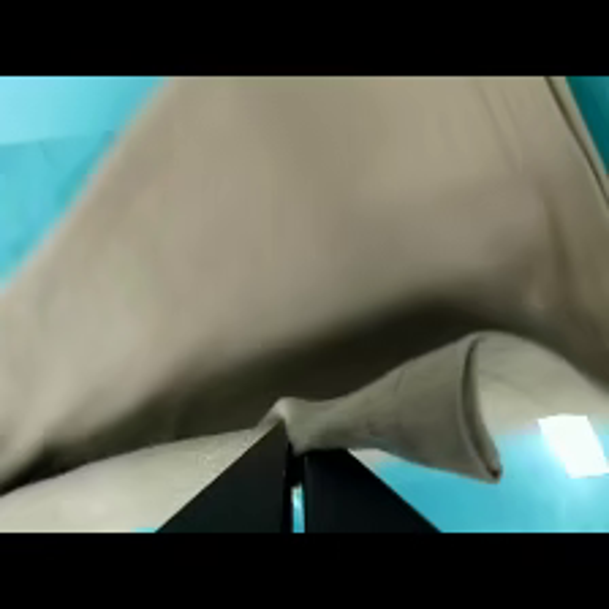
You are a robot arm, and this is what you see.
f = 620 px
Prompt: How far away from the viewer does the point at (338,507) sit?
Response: Roughly 135 millimeters.

